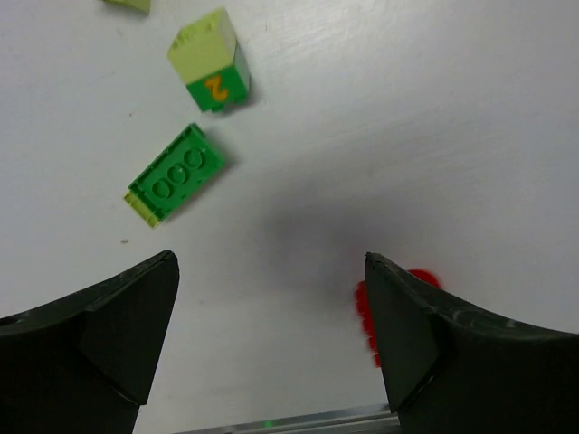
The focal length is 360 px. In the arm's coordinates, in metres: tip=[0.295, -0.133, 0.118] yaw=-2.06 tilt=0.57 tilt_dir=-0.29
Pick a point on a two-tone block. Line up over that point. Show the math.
Two-tone block: pixel (210, 63)
Where the gripper would land: (296, 193)
Gap right in the picture ≈ -0.045 m
Gap up in the picture ≈ 0.084 m
Picture right, in the arm's axes = (cos(yaw), sin(yaw)) = (cos(-2.06), sin(-2.06)) = (-0.470, -0.883)
Picture up, in the arm's axes = (-sin(yaw), cos(yaw)) = (0.883, -0.470)
Move = gap right × picture right + gap up × picture up = -0.045 × (-0.470, -0.883) + 0.084 × (0.883, -0.470) = (0.095, 0.000) m
New position = tip + move = (0.295, -0.133) + (0.095, 0.000) = (0.390, -0.133) m
Distance to move = √(0.095² + 0.000²) = 0.095 m
Lined up to begin with (within 0.02 m)? 0.095 ≥ 0.02, so no
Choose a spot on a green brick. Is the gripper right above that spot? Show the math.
Green brick: pixel (174, 174)
Where the gripper would land: (296, 193)
Gap right in the picture ≈ -0.080 m
Gap up in the picture ≈ 0.018 m
Picture right, in the arm's axes = (cos(yaw), sin(yaw)) = (cos(-2.06), sin(-2.06)) = (-0.470, -0.883)
Picture up, in the arm's axes = (-sin(yaw), cos(yaw)) = (0.883, -0.470)
Move = gap right × picture right + gap up × picture up = -0.080 × (-0.470, -0.883) + 0.018 × (0.883, -0.470) = (0.053, 0.062) m
New position = tip + move = (0.295, -0.133) + (0.053, 0.062) = (0.348, -0.071) m
Distance to move = √(0.053² + 0.062²) = 0.082 m
Lined up (within 0.02 m)? 0.082 ≥ 0.02, so no
